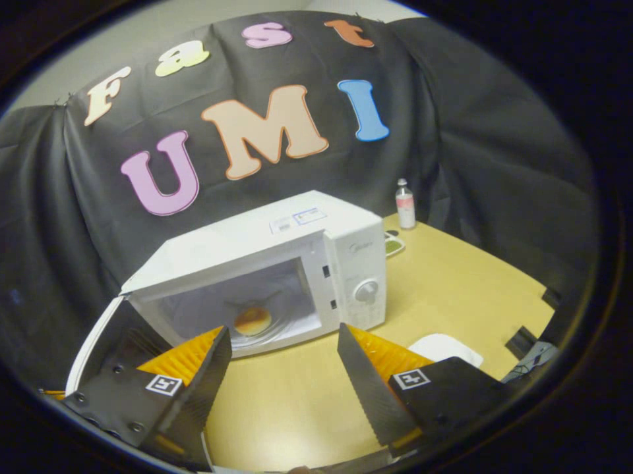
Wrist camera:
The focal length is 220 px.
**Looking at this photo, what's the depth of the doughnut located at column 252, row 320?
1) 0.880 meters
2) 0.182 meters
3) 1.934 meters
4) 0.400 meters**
4) 0.400 meters

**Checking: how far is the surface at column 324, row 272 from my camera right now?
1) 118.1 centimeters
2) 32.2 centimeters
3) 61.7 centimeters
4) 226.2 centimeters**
2) 32.2 centimeters

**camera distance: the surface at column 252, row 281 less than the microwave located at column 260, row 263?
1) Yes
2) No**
2) No

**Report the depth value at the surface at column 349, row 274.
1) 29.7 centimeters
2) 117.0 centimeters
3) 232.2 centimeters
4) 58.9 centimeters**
1) 29.7 centimeters

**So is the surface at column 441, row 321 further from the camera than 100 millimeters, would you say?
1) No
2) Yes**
2) Yes

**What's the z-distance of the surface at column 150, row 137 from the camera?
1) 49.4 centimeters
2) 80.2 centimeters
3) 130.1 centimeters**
1) 49.4 centimeters

